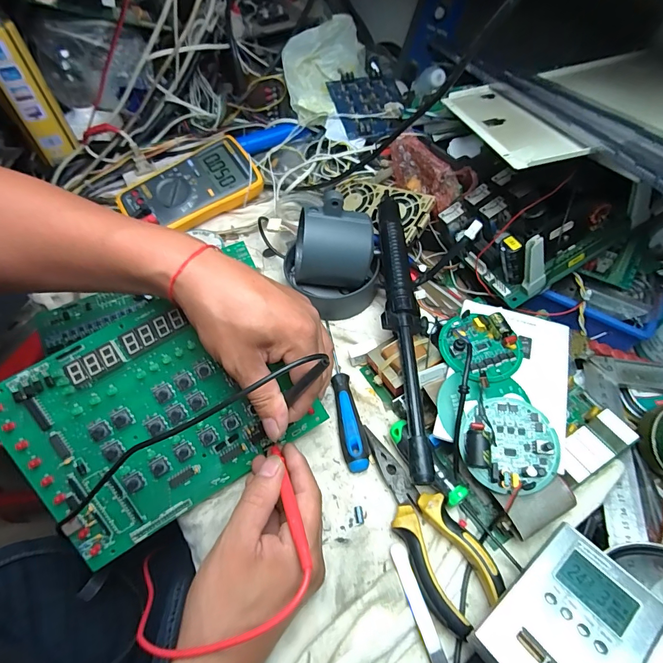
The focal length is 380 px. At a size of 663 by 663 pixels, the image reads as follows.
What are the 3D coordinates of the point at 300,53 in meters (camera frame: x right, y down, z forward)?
(-0.046, -0.419, 0.574)

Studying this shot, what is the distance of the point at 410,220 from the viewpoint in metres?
0.434

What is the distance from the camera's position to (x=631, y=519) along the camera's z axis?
0.984ft

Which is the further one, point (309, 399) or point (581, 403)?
point (581, 403)

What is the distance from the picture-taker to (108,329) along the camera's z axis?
29.8cm

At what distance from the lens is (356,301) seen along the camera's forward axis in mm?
433

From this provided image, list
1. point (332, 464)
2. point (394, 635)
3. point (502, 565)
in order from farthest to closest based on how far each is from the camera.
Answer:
point (332, 464)
point (502, 565)
point (394, 635)

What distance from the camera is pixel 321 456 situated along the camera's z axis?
34.3 cm

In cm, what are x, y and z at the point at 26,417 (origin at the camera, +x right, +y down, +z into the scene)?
(-23.0, 6.5, 28.8)

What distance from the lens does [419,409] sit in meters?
0.314

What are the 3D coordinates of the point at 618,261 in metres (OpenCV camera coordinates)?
(0.277, -0.068, 0.368)

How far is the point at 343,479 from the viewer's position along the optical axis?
12.86 inches

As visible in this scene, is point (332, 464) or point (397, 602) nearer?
point (397, 602)

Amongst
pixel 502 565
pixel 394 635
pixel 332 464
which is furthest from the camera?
pixel 332 464

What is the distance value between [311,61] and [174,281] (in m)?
0.495

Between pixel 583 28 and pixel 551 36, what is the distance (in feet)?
0.097

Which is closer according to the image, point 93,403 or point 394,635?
point 394,635

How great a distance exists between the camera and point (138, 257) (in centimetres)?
24.0

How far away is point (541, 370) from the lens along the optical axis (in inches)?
13.53

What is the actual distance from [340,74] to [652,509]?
643mm

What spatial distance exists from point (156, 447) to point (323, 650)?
0.185 meters

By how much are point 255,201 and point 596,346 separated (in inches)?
17.89

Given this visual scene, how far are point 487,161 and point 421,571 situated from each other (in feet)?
1.284
